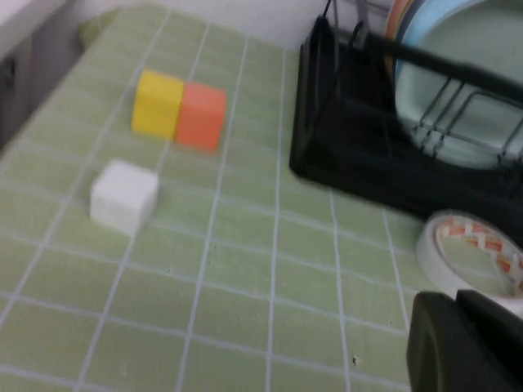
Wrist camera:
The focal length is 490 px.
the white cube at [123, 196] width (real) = 0.044 m
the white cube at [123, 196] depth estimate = 0.324 m
